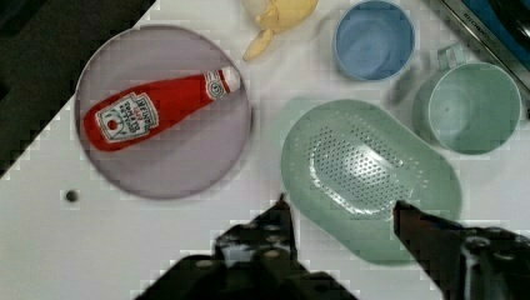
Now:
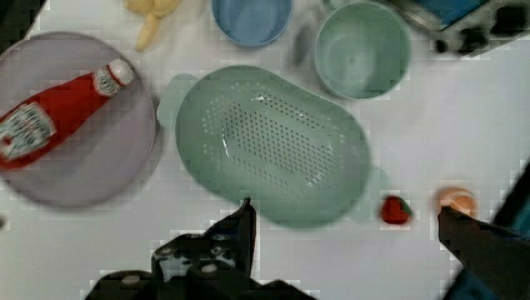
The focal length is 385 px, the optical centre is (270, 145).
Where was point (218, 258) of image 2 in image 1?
on the gripper
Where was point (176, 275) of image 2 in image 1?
on the gripper
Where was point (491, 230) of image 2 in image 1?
on the gripper
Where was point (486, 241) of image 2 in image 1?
on the gripper
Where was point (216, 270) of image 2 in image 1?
on the gripper
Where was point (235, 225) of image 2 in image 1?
on the gripper
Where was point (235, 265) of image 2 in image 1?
on the gripper
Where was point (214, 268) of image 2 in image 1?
on the gripper
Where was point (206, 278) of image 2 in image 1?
on the gripper
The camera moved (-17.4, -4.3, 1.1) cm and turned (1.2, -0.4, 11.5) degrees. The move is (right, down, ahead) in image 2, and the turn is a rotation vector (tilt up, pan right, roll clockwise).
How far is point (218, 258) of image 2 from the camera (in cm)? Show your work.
Same point in image 1: it moves with the camera, so can't triangulate
Estimated depth ~ 10.8 cm
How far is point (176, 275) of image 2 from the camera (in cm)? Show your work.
Same point in image 1: it moves with the camera, so can't triangulate
Estimated depth ~ 10.5 cm
